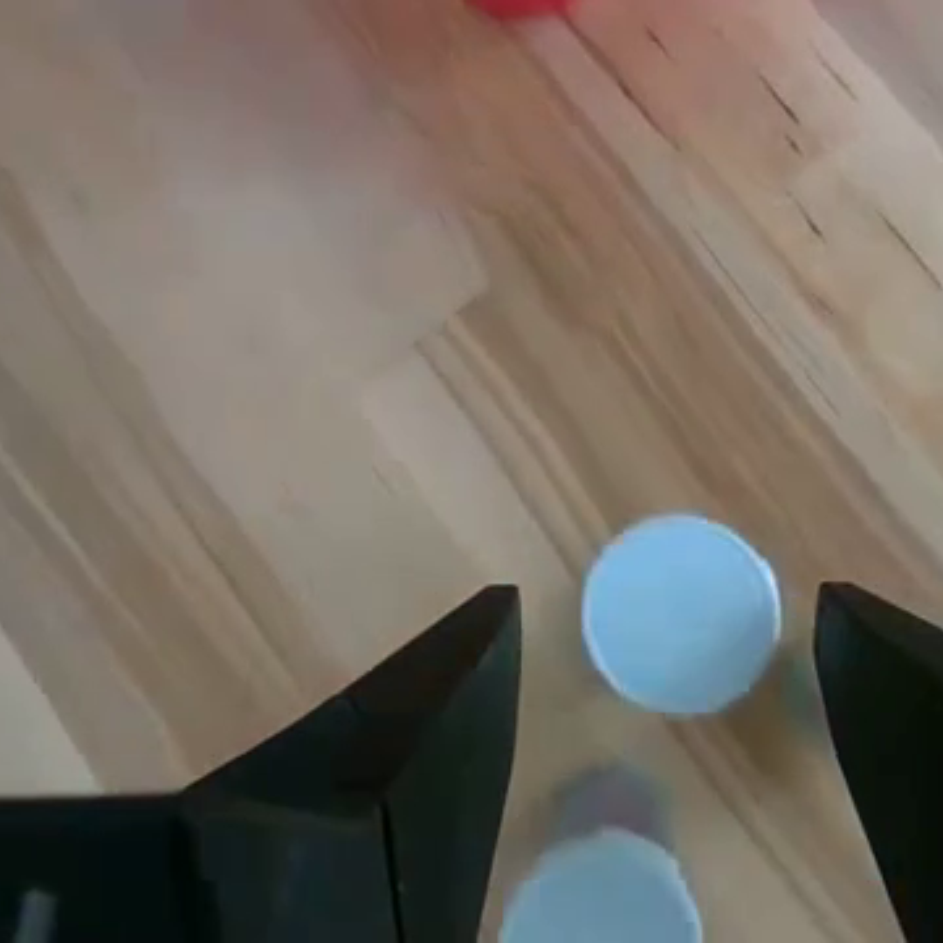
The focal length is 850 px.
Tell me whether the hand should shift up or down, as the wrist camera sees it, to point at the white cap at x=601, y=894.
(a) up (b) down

(b) down

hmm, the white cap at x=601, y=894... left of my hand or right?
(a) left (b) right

(a) left

